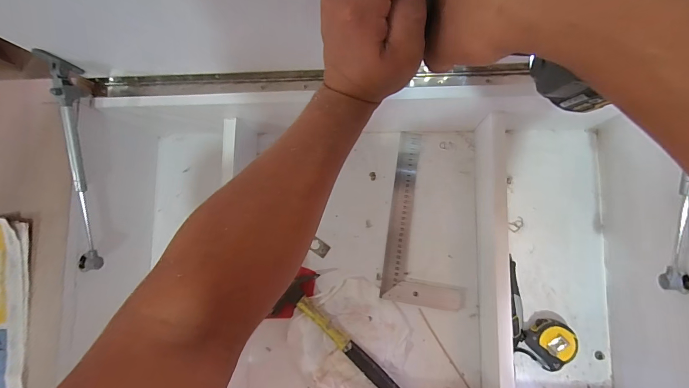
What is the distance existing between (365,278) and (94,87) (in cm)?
53.0

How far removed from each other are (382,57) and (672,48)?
150mm

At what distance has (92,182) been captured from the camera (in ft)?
1.681

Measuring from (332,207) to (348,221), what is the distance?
0.040m

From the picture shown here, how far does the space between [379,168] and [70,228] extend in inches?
19.21

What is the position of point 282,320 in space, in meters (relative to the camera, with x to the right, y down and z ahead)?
(-0.111, 0.228, 0.613)

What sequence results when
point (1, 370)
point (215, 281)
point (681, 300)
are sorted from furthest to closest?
point (1, 370)
point (681, 300)
point (215, 281)

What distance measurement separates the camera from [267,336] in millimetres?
618

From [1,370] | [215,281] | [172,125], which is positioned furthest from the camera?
[172,125]

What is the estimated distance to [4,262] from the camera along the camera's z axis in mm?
486

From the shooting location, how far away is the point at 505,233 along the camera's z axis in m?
0.500

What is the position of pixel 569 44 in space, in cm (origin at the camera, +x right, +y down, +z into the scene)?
(11.6, -7.7, 17.7)

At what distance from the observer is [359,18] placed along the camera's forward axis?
22.5 centimetres

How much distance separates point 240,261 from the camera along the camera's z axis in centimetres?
23.5

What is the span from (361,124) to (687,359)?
20.04 inches

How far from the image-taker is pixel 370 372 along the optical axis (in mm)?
581

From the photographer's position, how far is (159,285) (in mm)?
216

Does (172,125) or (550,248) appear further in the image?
(172,125)

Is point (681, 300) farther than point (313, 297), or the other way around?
point (313, 297)

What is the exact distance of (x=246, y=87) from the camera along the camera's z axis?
1.671ft

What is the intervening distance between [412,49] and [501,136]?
333 mm

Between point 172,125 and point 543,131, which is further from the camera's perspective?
point 172,125

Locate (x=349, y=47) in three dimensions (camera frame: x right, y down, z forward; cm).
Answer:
(0.4, -10.5, 24.4)
